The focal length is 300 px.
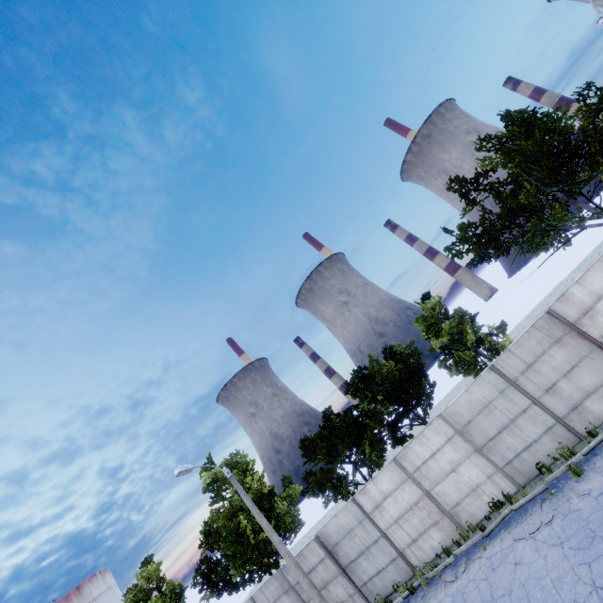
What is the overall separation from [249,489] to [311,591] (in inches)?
264

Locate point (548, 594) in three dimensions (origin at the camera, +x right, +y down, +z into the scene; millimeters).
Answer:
(6210, 7369, 7570)

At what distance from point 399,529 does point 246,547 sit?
8.79 meters

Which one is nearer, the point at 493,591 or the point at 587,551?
the point at 587,551

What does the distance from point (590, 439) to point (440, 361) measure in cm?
695

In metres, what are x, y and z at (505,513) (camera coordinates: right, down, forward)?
(7.47, 7.75, 11.05)

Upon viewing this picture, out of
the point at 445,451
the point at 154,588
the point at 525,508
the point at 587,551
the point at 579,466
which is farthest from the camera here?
the point at 154,588

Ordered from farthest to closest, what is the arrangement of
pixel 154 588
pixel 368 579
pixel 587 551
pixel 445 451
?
pixel 154 588, pixel 368 579, pixel 445 451, pixel 587 551

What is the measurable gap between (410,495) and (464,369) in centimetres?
668

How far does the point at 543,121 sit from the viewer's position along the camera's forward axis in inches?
542

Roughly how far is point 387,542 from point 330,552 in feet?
9.78

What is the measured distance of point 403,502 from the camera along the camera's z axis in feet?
43.4

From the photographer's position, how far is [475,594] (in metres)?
9.51

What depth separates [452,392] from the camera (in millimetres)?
34000

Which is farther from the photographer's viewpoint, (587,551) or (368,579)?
(368,579)

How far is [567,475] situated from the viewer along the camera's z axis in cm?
977

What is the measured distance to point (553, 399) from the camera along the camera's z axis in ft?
36.6

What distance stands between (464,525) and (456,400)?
5006 millimetres

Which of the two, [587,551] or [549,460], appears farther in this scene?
[549,460]

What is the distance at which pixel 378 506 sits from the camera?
44.9 feet

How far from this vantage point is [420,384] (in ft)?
61.1

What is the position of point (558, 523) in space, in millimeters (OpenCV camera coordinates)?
(7637, 6600, 8969)

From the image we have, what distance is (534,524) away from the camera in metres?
9.62
